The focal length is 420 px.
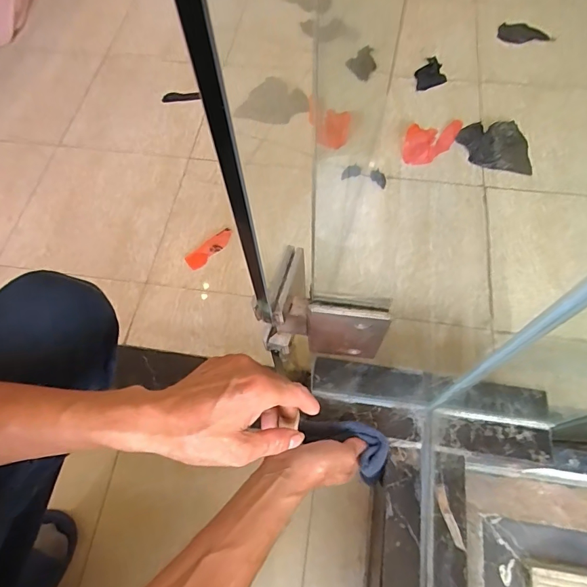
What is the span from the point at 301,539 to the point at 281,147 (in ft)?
2.312

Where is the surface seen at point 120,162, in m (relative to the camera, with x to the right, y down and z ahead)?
(-0.352, -0.268, 0.851)

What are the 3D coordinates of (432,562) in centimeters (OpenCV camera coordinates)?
(14.8, 28.8, 44.5)

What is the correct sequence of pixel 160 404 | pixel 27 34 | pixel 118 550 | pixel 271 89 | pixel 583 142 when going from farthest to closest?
1. pixel 27 34
2. pixel 271 89
3. pixel 583 142
4. pixel 118 550
5. pixel 160 404

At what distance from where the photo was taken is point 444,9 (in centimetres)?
98.5

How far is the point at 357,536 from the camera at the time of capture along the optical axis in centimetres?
56.2

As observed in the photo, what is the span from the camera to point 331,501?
57.3 cm

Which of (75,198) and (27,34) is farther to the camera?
(27,34)

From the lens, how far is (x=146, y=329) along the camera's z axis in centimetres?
70.4

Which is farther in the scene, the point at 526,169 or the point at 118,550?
the point at 526,169

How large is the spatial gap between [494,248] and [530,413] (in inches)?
12.80

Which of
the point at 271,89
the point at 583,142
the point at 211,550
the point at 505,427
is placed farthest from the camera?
the point at 271,89

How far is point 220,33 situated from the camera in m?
0.965

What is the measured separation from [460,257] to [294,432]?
1.683 ft

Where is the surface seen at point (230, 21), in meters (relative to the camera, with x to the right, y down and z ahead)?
(-0.152, -0.653, 1.001)

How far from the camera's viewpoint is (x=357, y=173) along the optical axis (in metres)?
0.812

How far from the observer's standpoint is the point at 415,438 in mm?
501

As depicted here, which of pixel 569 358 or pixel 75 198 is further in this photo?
pixel 75 198

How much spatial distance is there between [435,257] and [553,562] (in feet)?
1.517

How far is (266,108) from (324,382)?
26.62 inches

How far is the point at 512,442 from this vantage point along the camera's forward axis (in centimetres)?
49.1

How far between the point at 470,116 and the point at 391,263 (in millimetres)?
399

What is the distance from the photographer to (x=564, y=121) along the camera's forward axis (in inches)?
33.63
